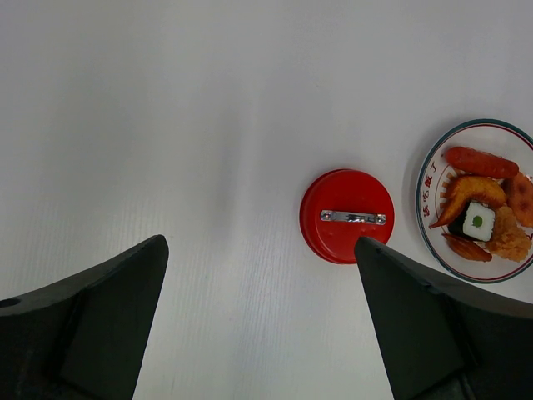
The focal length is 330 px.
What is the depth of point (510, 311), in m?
0.066
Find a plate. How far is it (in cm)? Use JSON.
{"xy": [495, 137], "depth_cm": 40.0}
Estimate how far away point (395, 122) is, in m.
0.390
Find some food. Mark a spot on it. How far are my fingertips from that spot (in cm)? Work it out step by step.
Where the fingertips would meet: at (263, 245), depth ≈ 14.9 cm
Food: at (469, 160), depth ≈ 37.3 cm
Forward = object depth - fingertip depth = 37.3 - 14.9 = 22.4 cm
Right of the fingertips ≈ 23.6 cm
Down from the fingertips ≈ -6.9 cm
Distance = √(forward² + right² + down²) = √(22.4² + 23.6² + (-6.9)²) = 33.3 cm
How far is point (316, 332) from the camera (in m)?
0.373
